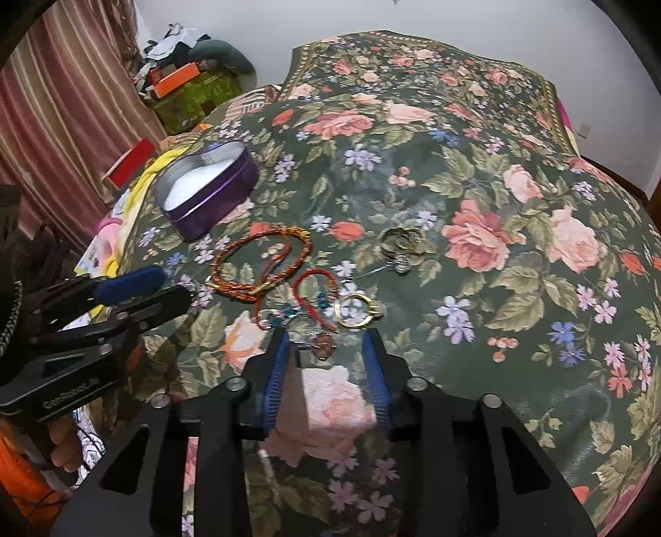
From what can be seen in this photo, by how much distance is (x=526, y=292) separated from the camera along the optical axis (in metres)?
0.104

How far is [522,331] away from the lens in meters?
0.093

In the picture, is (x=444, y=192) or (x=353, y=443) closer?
(x=353, y=443)

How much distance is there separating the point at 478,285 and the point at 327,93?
497 millimetres

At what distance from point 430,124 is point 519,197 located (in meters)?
0.109

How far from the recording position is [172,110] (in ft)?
3.774

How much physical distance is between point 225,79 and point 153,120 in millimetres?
548

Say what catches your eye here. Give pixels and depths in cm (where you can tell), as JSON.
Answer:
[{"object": "gold hoop", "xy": [357, 310]}, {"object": "purple heart-shaped tin", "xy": [223, 198], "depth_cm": 18.9}, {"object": "striped curtain", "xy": [62, 108]}, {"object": "red-and-gold braided bracelet", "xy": [265, 260]}, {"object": "small reddish pendant", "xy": [324, 341], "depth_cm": 12.9}]

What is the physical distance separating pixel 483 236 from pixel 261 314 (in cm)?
14.9

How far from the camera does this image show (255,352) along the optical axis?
13.1cm

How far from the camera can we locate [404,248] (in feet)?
0.507

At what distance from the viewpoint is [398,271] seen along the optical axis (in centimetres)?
14.6

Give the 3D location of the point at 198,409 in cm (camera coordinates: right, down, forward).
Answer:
(-3.9, 4.3, 6.5)

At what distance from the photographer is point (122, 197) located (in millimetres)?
626

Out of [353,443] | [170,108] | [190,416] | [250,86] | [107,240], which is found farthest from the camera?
[250,86]

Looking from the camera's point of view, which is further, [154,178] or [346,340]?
[154,178]

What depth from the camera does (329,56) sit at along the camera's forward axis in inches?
18.13

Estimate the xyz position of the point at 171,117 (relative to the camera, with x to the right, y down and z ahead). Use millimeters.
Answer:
(-966, -999, 1201)
